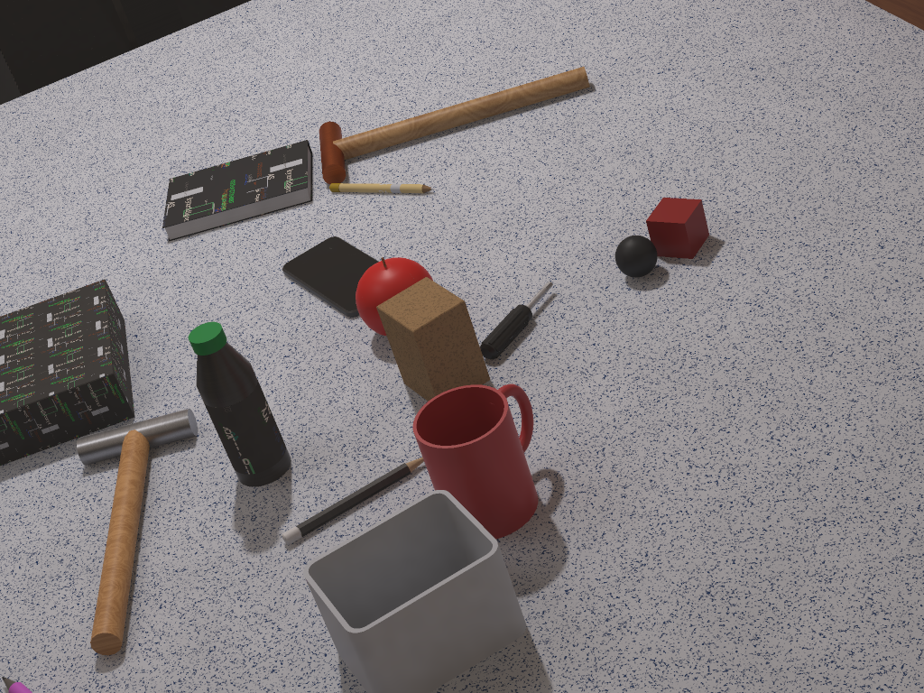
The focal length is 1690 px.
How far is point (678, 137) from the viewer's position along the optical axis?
70.54 inches

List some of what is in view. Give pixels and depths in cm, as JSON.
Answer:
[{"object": "book", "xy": [238, 190], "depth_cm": 192.5}, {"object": "bottle", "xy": [238, 408], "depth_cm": 144.6}]

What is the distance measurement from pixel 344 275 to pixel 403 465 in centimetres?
34.2

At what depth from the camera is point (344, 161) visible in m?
1.923

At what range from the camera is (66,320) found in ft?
5.625

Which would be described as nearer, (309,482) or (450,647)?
(450,647)

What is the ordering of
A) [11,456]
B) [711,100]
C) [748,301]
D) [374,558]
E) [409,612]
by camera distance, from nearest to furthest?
[409,612] < [374,558] < [748,301] < [11,456] < [711,100]

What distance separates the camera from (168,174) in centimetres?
205.3

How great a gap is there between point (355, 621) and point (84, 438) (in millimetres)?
414

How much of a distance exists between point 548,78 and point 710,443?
68.0 cm

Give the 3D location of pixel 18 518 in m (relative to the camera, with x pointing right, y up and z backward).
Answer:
(-0.409, -0.158, -1.554)

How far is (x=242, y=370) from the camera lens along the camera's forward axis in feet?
4.727

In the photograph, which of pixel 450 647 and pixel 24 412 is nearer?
pixel 450 647

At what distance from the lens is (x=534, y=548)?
133.1cm

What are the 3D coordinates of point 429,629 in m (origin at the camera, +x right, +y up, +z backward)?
(-0.024, -0.203, -1.210)

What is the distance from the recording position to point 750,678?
3.821 feet

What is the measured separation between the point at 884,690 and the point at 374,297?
0.648 meters

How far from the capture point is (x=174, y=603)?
4.580 ft
